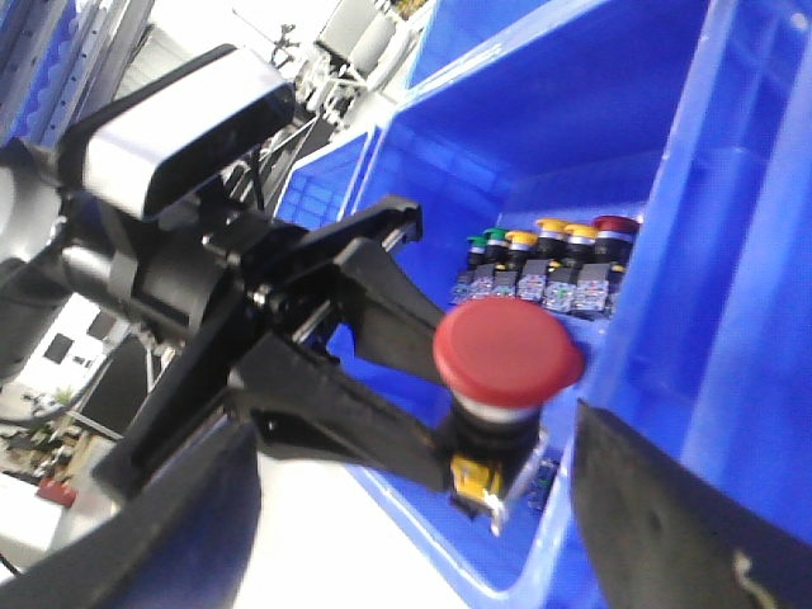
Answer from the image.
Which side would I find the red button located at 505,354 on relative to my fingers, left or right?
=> Right
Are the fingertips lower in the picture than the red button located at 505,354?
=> Yes
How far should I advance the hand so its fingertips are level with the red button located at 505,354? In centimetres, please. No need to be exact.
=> 6 centimetres
